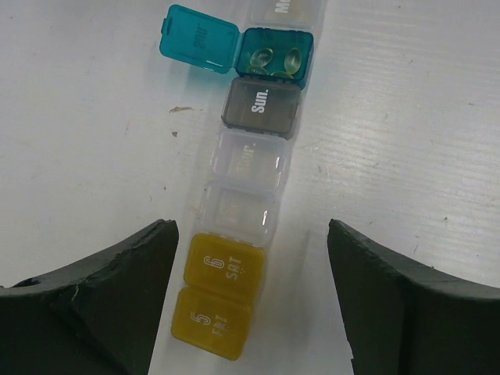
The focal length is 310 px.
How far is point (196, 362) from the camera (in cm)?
18.1
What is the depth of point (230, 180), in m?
0.16
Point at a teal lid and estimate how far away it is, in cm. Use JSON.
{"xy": [198, 39], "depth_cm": 16.2}
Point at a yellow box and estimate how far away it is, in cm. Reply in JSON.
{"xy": [208, 322], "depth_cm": 15.6}
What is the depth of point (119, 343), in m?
0.09
